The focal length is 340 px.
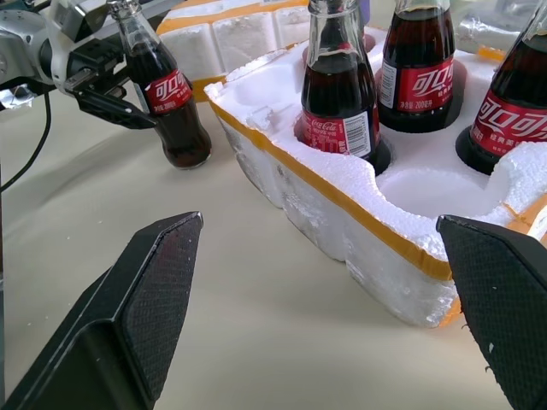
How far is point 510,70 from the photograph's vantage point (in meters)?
0.179

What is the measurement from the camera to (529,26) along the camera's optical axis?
0.172 metres

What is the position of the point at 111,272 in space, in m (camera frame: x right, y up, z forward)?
(-0.031, -0.013, 0.065)

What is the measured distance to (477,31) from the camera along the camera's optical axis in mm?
393

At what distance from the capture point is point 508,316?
0.228ft

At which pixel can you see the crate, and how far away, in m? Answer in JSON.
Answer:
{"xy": [343, 222], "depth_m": 0.206}

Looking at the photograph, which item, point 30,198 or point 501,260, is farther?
point 30,198

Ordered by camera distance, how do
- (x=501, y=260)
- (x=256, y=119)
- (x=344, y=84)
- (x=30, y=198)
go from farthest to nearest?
(x=30, y=198), (x=256, y=119), (x=344, y=84), (x=501, y=260)

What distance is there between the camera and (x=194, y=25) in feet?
1.410

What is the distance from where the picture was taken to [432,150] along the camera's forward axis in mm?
232

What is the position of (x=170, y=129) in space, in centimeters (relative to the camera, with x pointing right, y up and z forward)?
(-10.2, 7.6, 34.2)

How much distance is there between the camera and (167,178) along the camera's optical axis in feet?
1.247

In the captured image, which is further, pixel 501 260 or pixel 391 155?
pixel 391 155

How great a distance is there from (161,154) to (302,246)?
23.1cm

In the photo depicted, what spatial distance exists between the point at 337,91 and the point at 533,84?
9.9 centimetres

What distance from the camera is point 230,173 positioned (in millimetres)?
366

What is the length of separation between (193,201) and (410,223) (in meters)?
0.238

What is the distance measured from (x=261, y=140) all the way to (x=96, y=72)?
18.6 centimetres
